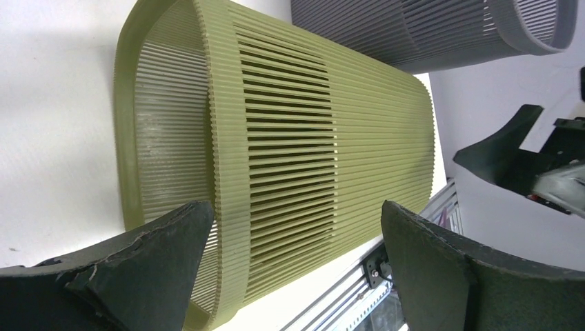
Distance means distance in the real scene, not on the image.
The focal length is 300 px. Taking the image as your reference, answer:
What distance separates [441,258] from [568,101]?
0.737 metres

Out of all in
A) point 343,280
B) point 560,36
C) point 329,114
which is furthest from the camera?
point 343,280

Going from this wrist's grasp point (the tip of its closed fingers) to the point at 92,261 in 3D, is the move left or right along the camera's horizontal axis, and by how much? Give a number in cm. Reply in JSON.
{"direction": "left", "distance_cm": 5.0}

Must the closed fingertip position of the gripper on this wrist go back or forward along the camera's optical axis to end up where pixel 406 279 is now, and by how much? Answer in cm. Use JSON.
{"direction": "back", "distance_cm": 3.6}

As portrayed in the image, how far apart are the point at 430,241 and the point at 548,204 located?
0.300 metres

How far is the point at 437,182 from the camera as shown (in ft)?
2.581

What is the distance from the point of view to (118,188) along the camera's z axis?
1.127 feet

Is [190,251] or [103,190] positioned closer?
[190,251]

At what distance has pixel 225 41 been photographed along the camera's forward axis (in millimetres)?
156

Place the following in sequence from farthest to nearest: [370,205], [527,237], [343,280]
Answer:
[527,237] → [343,280] → [370,205]

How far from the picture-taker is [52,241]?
1.022 ft

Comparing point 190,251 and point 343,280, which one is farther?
point 343,280

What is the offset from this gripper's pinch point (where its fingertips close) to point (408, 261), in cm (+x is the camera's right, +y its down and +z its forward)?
(4.3, 1.2, -3.8)

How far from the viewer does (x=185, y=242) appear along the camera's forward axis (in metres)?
0.119

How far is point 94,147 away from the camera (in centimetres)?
32.8

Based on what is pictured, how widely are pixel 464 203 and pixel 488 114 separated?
264mm

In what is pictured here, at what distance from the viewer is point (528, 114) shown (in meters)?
0.331

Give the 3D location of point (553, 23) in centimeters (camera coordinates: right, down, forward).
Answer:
(33.4, -20.5, 38.2)

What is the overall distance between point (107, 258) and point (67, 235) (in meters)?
0.315

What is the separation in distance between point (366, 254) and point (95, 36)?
0.568m

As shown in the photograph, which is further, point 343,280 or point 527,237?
point 527,237

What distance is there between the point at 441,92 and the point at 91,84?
76.3 cm

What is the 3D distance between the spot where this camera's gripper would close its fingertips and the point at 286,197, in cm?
4.4

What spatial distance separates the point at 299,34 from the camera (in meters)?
0.217

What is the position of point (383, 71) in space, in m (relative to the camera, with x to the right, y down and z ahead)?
(0.086, -0.108, 0.296)

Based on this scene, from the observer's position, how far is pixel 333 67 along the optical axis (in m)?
0.232

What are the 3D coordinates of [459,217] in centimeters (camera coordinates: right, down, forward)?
(47.6, 11.2, 87.5)
